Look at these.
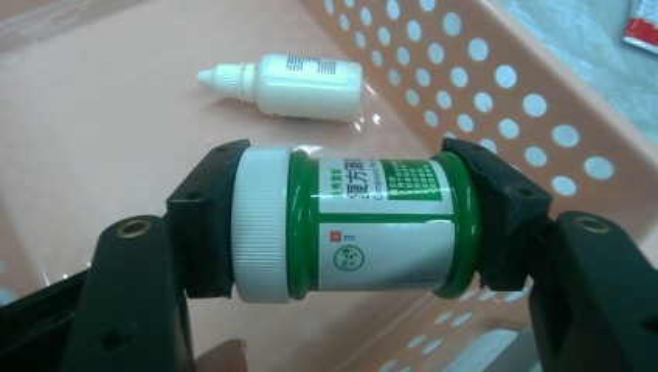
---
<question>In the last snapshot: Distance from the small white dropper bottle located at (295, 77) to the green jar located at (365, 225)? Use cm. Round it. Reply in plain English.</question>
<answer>Best guess: 11 centimeters.</answer>
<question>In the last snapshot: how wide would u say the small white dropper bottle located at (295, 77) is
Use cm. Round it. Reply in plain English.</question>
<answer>Around 3 centimeters, I'd say.</answer>
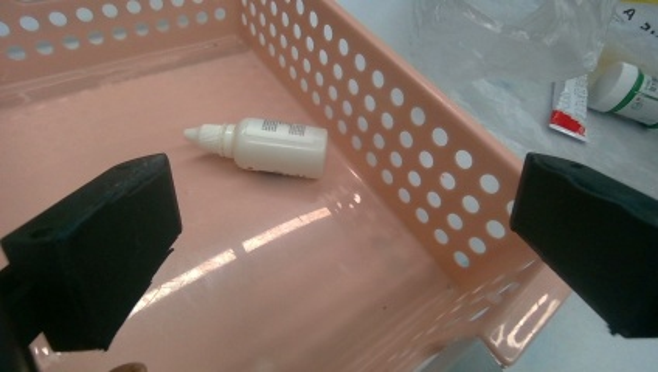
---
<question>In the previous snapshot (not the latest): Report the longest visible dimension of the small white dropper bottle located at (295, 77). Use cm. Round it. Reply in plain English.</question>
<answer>8 centimeters end to end.</answer>
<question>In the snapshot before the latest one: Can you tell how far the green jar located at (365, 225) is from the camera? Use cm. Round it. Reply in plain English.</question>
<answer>It's roughly 7 centimeters from the lens.</answer>
